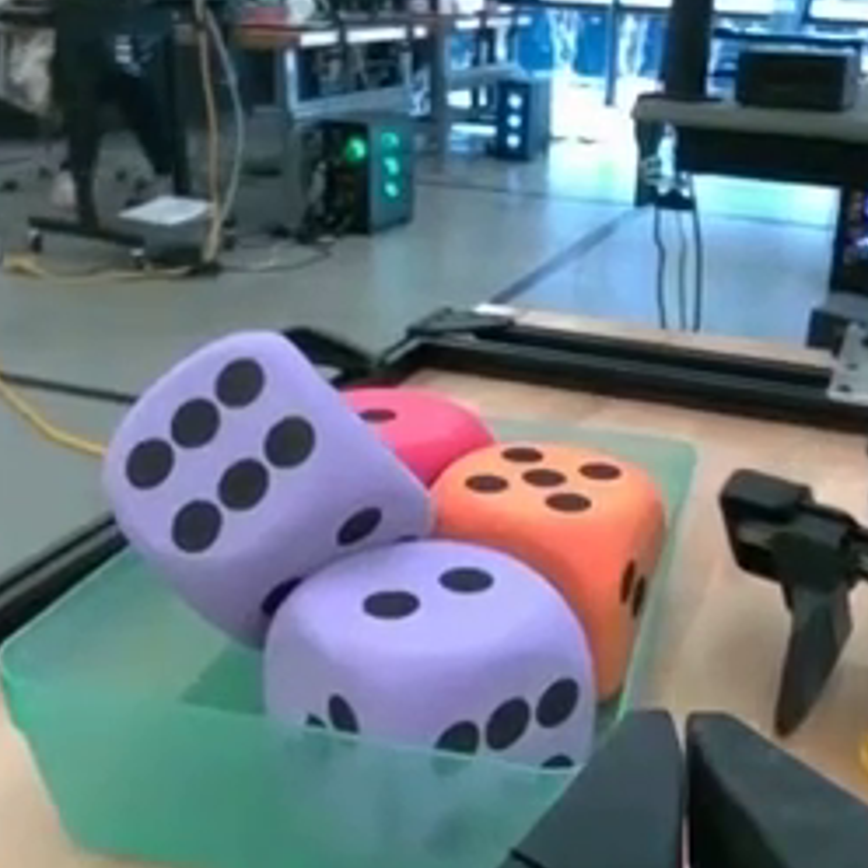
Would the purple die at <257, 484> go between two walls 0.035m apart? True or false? False
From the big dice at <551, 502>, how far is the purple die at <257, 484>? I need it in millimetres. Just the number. 113
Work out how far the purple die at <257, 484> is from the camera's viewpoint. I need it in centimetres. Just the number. 34.7
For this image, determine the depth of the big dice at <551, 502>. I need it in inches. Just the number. 16.4
